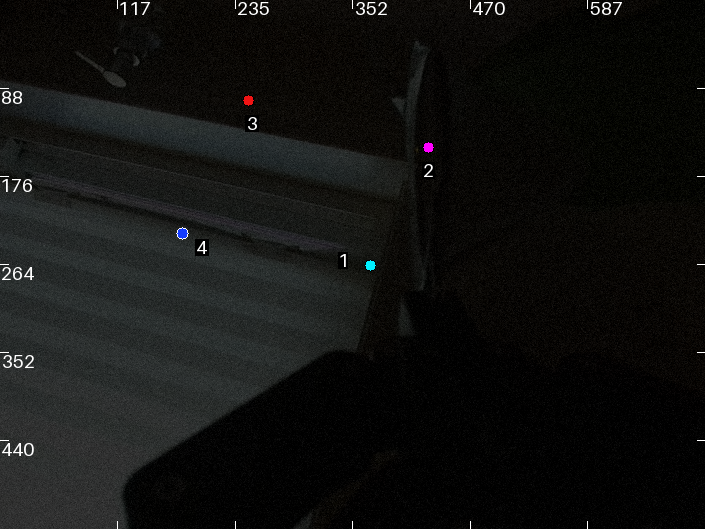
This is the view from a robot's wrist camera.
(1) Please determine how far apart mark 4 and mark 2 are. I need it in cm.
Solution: 65.9
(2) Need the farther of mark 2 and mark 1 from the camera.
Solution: mark 1
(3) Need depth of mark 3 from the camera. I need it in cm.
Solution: 76.2
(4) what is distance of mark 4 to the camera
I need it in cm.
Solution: 75.9
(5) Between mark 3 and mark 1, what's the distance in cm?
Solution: 29.3
